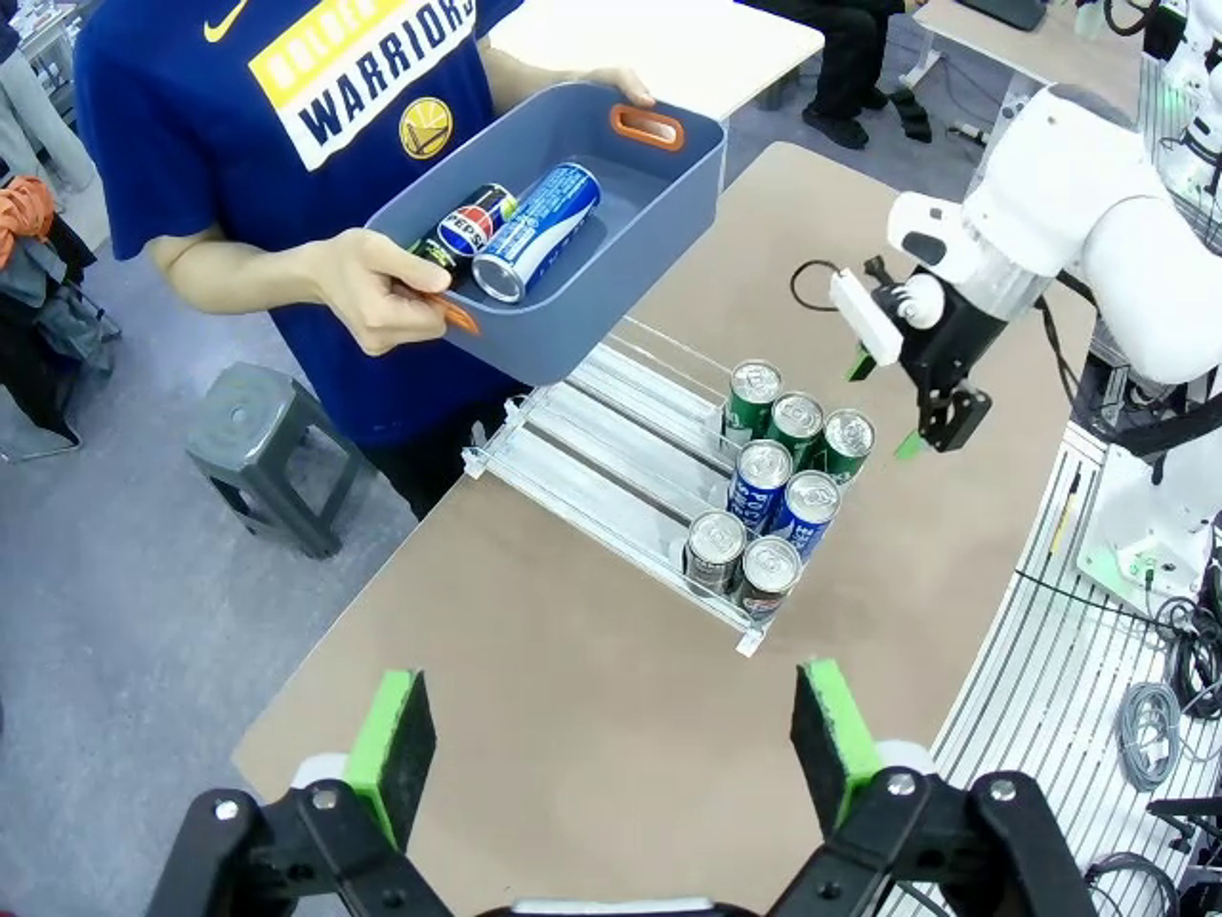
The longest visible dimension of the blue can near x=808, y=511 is 0.071 m.
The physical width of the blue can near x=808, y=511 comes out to 0.048 m.
